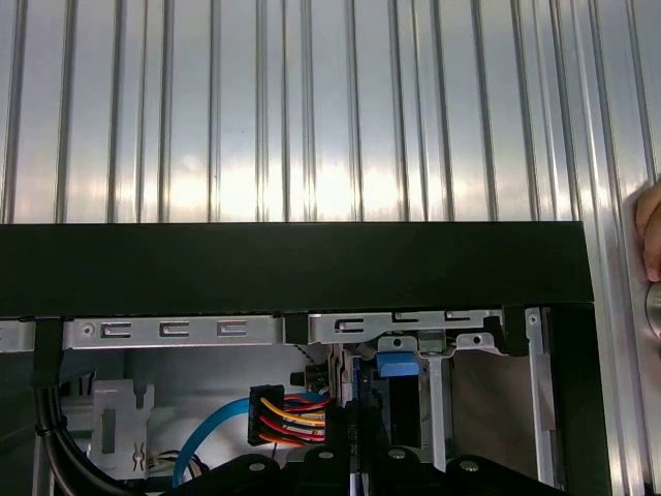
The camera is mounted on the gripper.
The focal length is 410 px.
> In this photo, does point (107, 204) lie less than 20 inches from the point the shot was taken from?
yes
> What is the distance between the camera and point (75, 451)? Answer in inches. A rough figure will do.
7 inches
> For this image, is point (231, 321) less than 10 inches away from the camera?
yes
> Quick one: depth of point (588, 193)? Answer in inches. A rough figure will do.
15 inches
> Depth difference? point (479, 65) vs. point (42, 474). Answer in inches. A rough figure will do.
7 inches
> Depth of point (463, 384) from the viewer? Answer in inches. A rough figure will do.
12 inches
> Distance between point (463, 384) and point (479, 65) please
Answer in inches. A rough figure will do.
11 inches
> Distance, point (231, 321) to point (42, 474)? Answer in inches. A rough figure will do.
5 inches
